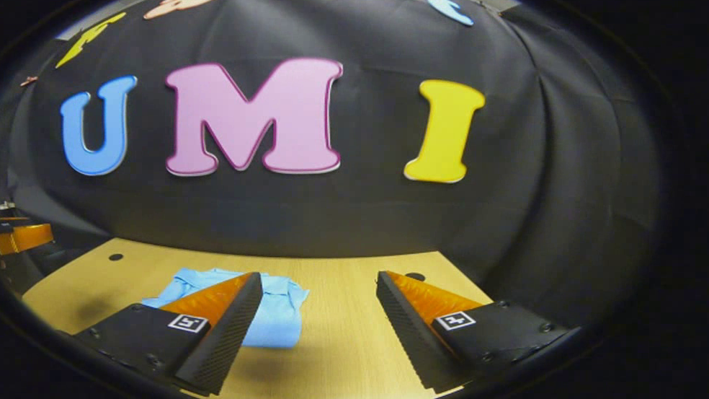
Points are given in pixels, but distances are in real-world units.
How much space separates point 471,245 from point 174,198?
2.967 feet

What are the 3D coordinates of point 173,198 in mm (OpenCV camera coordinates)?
(-443, 0, 399)

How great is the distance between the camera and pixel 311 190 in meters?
0.474

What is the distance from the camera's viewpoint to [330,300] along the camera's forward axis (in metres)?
0.444

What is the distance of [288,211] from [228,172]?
17.2 centimetres

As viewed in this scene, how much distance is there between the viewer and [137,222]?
397 millimetres

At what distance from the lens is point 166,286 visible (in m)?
0.341

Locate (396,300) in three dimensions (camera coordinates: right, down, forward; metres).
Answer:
(0.026, 0.063, 0.107)

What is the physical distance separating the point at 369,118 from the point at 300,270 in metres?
0.462

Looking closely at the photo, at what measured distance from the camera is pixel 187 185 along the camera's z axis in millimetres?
393

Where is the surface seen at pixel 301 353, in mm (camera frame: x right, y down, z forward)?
(-73, 305, 272)

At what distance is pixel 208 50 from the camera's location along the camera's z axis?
0.824 ft

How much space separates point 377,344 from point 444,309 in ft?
1.064

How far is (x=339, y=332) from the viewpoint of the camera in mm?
341

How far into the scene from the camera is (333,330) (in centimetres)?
34.5

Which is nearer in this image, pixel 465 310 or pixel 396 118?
pixel 465 310

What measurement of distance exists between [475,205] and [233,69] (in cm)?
74.4

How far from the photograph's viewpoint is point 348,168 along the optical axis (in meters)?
0.462

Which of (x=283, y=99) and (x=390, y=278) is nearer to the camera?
(x=390, y=278)

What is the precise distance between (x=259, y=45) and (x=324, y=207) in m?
0.438

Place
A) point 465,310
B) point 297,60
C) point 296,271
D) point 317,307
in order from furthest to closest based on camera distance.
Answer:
point 296,271 → point 317,307 → point 297,60 → point 465,310

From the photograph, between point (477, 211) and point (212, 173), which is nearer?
point (212, 173)

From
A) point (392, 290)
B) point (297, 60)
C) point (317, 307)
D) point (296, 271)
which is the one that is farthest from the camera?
point (296, 271)
